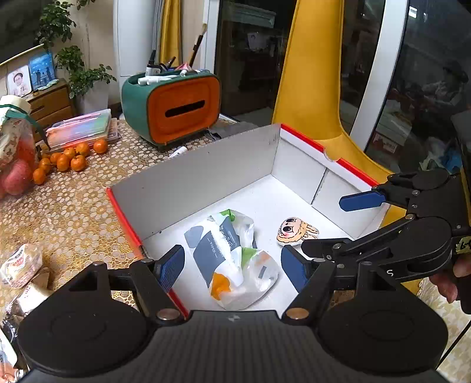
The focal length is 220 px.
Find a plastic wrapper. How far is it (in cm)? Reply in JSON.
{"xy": [238, 272], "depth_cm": 20.9}
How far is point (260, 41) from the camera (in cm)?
162.1
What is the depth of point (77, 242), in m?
0.268
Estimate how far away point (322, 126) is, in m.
0.504
